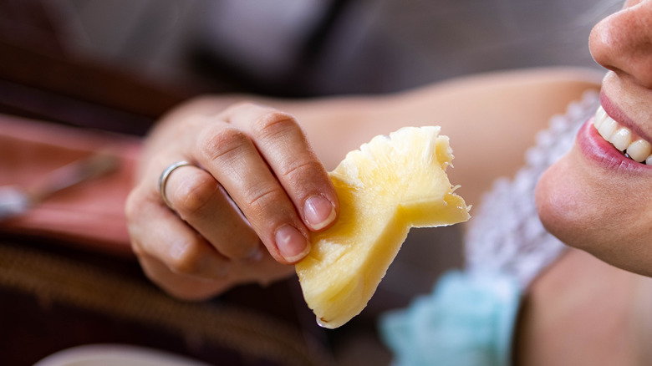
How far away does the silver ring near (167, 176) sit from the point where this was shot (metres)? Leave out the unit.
0.295
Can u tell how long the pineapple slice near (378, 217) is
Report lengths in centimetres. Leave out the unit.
7.7
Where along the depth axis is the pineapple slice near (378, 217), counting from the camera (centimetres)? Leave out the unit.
23.7
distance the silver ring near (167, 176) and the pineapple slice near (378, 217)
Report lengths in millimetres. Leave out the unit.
105
